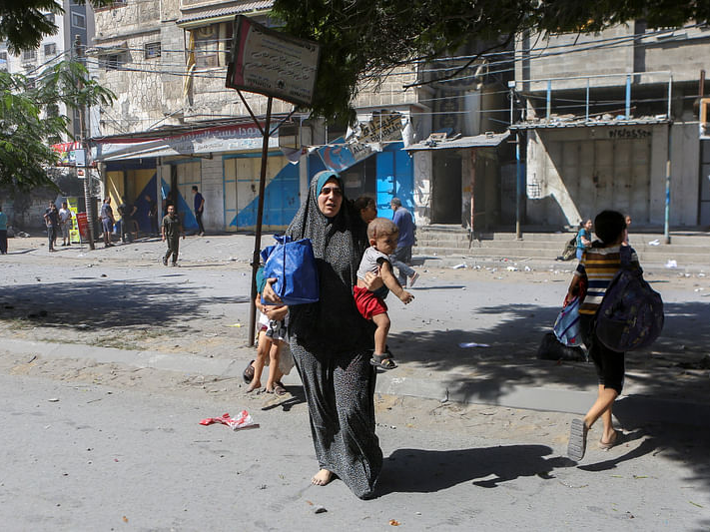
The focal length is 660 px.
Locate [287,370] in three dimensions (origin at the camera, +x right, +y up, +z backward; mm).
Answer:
(-598, -924, -5807)

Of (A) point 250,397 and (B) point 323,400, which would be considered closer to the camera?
(B) point 323,400

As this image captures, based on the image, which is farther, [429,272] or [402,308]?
[429,272]

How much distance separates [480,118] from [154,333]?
1742 centimetres

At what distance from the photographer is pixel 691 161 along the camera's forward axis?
66.1ft

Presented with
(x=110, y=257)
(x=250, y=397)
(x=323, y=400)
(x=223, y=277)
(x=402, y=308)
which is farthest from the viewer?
(x=110, y=257)

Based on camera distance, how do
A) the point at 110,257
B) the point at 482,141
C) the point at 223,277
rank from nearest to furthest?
the point at 223,277
the point at 482,141
the point at 110,257

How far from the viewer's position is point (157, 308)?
34.5 ft

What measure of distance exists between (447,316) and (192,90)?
19.3m

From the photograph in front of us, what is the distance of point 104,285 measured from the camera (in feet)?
45.6

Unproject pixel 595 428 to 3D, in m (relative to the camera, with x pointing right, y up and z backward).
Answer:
(1.81, -1.22, -4.91)

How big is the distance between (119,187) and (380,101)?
45.5 feet

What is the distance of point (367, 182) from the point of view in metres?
23.6

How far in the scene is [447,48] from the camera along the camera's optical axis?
21.8 feet

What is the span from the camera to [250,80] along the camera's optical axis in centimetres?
601

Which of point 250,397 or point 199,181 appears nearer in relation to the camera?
point 250,397

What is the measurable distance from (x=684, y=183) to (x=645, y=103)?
2871 millimetres

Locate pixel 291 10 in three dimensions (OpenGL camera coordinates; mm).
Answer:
(-624, 2499, -6441)

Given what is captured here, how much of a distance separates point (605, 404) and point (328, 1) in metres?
4.45

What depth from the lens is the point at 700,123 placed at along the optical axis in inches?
688

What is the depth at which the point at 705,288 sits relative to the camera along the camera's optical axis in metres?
12.9

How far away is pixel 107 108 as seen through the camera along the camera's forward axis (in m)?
28.0

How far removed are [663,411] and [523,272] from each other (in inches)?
454
